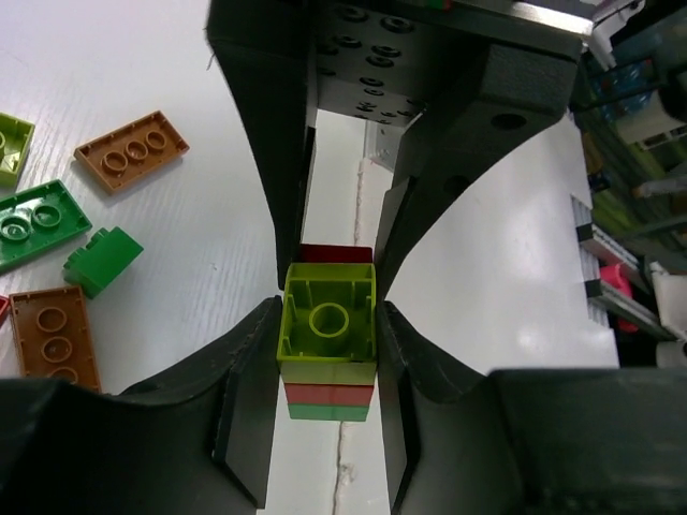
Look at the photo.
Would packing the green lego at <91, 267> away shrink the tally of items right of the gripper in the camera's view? no
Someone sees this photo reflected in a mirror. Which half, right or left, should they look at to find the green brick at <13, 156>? right
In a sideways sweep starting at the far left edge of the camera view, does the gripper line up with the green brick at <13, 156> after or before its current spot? before
